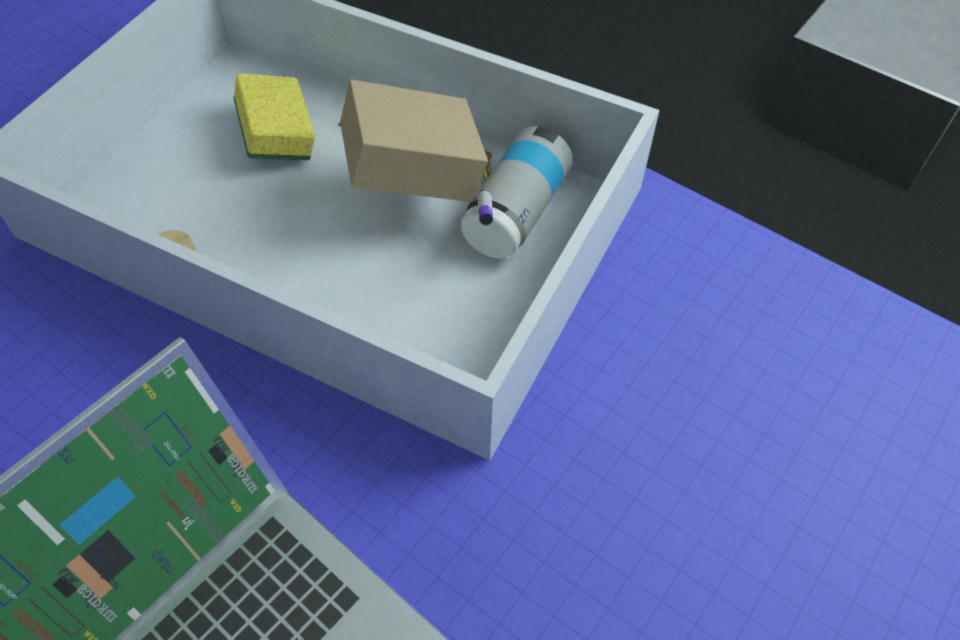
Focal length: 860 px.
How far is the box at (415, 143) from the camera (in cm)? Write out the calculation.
Physical span ≈ 15.6 cm
Edges: (341, 131), (485, 155)
Apparent span = √((485 - 341)² + (155 - 131)²) = 146 px
Depth = focal length × physical span / apparent span = 860 × 15.6 / 146 = 91.9 cm
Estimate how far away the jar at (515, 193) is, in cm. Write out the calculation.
Physical span ≈ 16.0 cm
Edges: (478, 250), (555, 134)
Apparent span = √((555 - 478)² + (250 - 134)²) = 139 px
Depth = focal length × physical span / apparent span = 860 × 16.0 / 139 = 99.0 cm
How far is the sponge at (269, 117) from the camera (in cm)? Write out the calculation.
Physical span ≈ 8.0 cm
Edges: (238, 117), (308, 117)
Apparent span = 308 - 238 = 70 px
Depth = focal length × physical span / apparent span = 860 × 8.0 / 70 = 98.3 cm
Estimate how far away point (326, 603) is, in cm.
72.4
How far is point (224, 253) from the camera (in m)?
0.951
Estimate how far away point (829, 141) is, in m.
2.134
